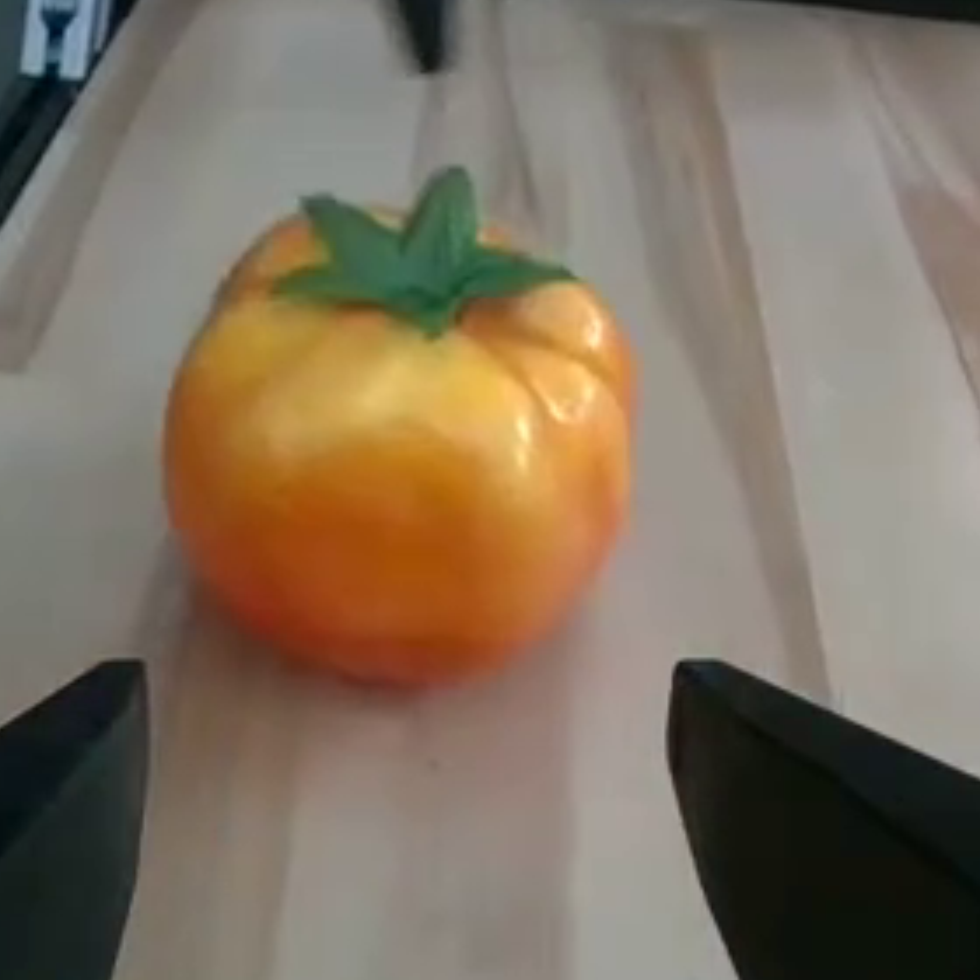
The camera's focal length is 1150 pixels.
[request] Does the tomato @ (400, 383) fit in 10cm of space side to side?
[reply] Yes
[request] Estimate how far from the lens the tomato @ (400, 383) is. Report lengths in centimeters.
[reply] 16.1cm
